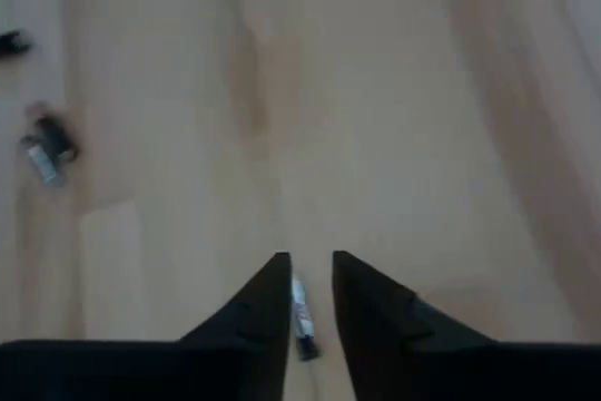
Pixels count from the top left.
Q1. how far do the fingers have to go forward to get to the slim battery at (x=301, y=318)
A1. 5.5 centimetres.

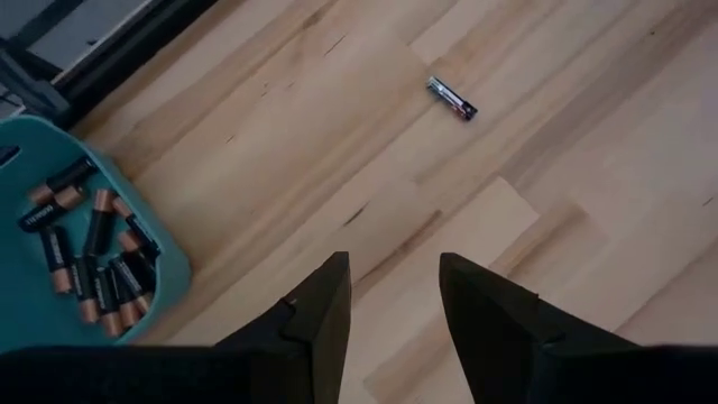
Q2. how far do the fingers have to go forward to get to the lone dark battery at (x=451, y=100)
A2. 18.1 centimetres.

